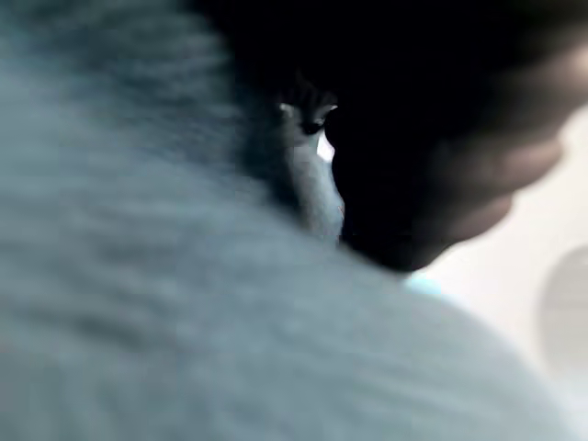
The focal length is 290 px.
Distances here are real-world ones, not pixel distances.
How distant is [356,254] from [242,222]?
0.095 feet

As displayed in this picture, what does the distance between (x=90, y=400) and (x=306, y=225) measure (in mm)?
47

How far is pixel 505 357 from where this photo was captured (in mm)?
65

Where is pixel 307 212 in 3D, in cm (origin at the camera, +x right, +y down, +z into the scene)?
(0.2, -0.6, 6.8)

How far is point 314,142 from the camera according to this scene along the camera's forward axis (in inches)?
3.68

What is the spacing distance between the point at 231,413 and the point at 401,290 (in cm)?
4.7

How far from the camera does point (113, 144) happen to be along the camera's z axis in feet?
0.149

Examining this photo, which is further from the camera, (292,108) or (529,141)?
(292,108)

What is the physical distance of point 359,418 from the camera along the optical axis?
4.4cm

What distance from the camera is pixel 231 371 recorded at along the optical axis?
2.37 inches

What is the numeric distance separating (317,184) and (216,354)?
2.21 inches

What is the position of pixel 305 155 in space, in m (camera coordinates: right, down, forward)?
(0.002, -0.024, 0.084)

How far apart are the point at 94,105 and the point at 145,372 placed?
41 mm

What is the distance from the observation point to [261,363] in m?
0.066

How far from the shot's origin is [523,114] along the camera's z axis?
0.132ft

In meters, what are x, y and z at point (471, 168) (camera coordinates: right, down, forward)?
(0.028, -0.011, 0.047)

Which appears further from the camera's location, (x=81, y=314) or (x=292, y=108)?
(x=292, y=108)

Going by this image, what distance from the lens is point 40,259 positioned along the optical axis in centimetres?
3.8

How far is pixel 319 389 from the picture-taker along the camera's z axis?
4.6 centimetres

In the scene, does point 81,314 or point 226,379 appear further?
point 226,379

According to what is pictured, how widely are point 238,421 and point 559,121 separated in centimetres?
7.7
